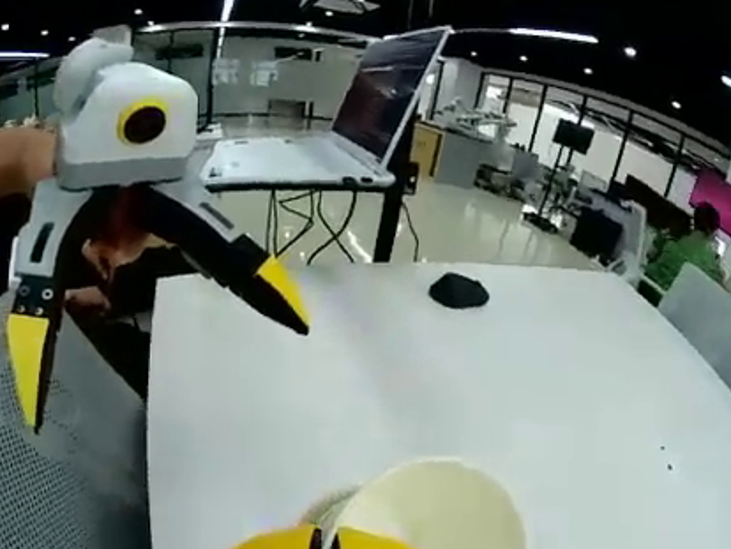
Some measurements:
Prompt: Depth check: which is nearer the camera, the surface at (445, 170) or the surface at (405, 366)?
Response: surface at (405, 366)

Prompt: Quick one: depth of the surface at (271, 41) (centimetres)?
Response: 482.8

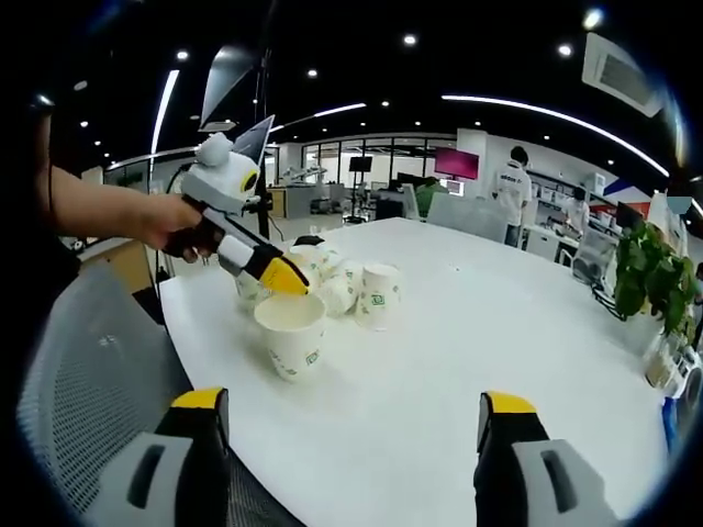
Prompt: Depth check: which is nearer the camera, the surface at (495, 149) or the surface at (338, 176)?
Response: surface at (495, 149)

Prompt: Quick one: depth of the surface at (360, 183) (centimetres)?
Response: 484.5

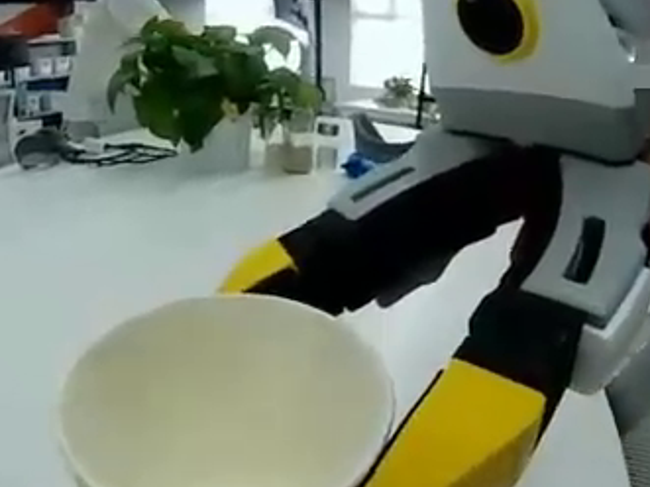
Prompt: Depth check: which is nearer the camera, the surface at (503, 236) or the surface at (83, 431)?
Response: surface at (83, 431)

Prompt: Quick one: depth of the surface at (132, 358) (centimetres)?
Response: 8.7

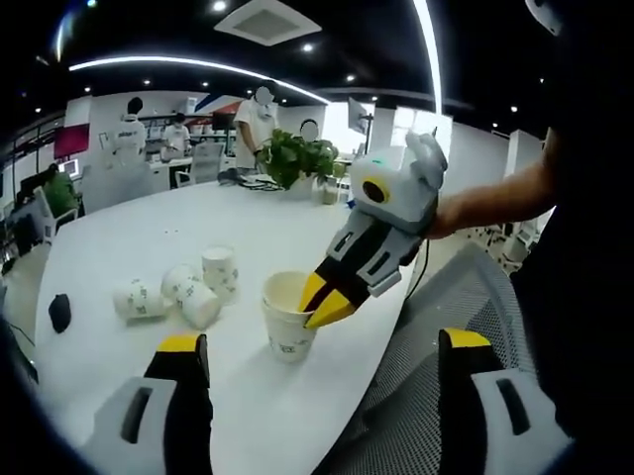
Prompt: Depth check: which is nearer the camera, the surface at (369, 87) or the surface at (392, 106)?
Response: surface at (369, 87)

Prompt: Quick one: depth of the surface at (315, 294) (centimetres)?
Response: 19.4

